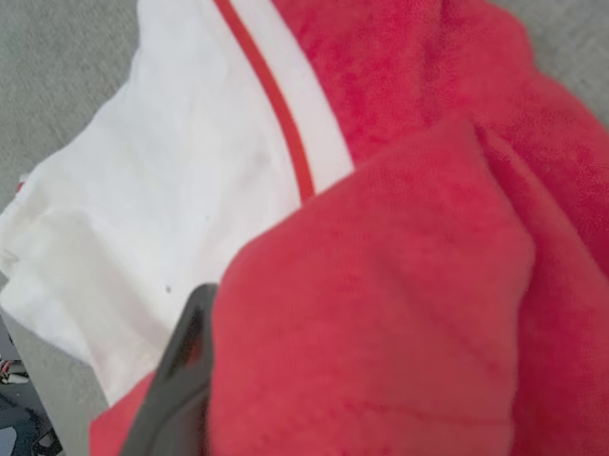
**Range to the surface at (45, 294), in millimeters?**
I'd say 152mm.

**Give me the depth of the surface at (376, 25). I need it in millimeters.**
I'd estimate 125mm.

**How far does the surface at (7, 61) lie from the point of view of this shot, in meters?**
About 0.209m from the camera.

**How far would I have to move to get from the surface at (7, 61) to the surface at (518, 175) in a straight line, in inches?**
Close to 7.9in.

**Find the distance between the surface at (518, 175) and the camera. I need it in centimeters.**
Around 11.0cm.

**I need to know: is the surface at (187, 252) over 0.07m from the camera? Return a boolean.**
true

